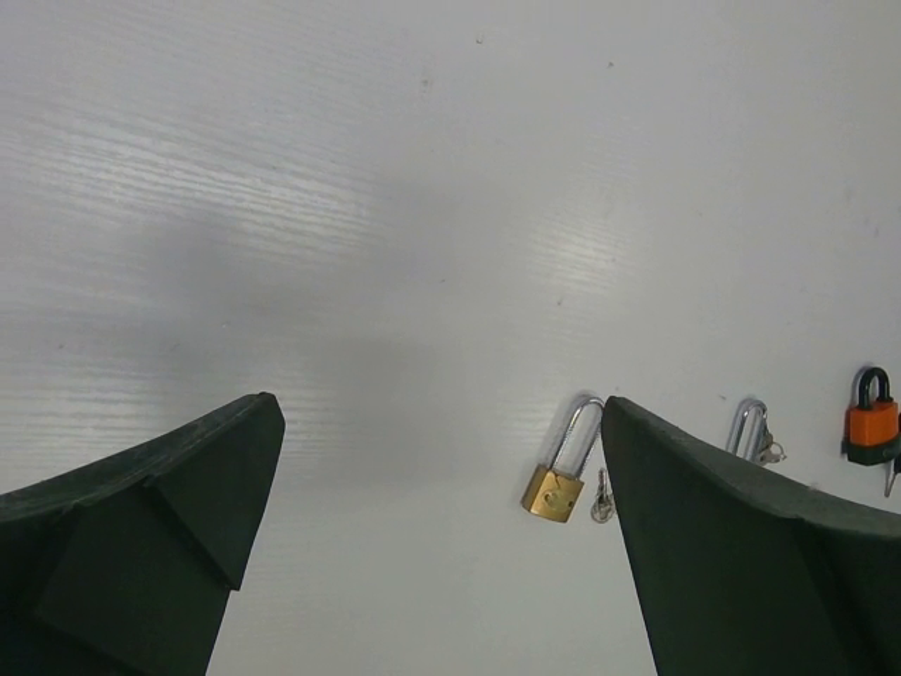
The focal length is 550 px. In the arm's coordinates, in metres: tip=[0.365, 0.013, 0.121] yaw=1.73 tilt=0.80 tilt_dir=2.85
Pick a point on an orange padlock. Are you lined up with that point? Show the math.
Orange padlock: pixel (872, 418)
Going straight down, the gripper lands at: (346, 335)
Error right in the picture: about 0.396 m
Error up in the picture: about -0.089 m
Picture right, in the arm's axes = (cos(yaw), sin(yaw)) = (cos(1.73), sin(1.73)) = (-0.159, 0.987)
Picture up, in the arm's axes = (-sin(yaw), cos(yaw)) = (-0.987, -0.159)
Move = error right * picture right + error up * picture up = 0.396 * (-0.159, 0.987) + (-0.089) * (-0.987, -0.159) = (0.025, 0.405) m
Target = tip + move = (0.365, 0.013) + (0.025, 0.405) = (0.390, 0.418) m
Distance to move = sqrt(0.025^2 + 0.405^2) = 0.406 m
Lined up (within 0.02 m)? 0.406 >= 0.02, so no
